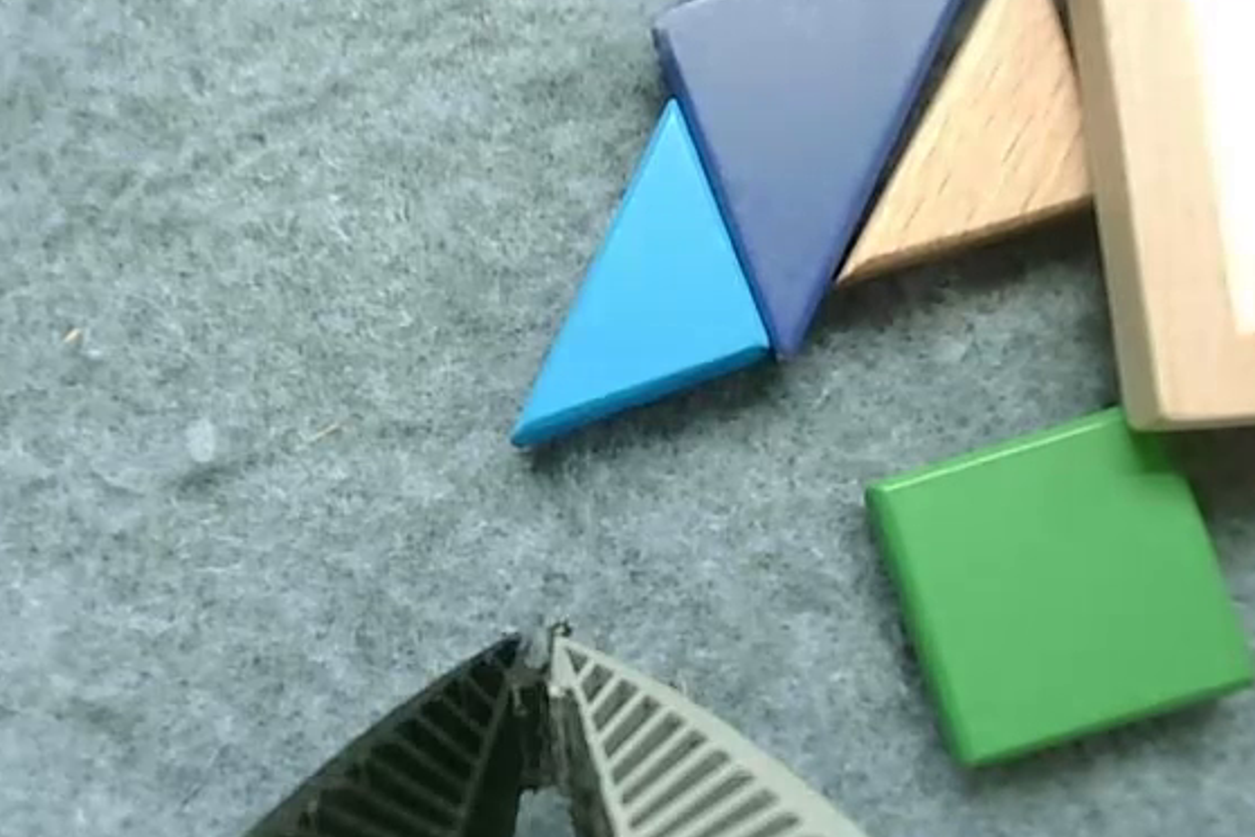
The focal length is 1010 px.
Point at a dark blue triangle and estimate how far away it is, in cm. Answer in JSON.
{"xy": [822, 102], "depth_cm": 12.4}
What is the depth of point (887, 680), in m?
0.129
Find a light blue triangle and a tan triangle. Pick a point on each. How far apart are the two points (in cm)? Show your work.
Light blue triangle: pixel (662, 295), depth ≈ 12.6 cm
Tan triangle: pixel (999, 147), depth ≈ 12.3 cm
Difference in the image plane ≈ 4.4 cm
Depth difference = 12.6 - 12.3 = 0.3 cm
Distance = √(difference in the image plane² + depth difference²) = √(4.4² + 0.3²) = 4.4 cm
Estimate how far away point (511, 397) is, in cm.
13.6
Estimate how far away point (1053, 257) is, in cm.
13.0
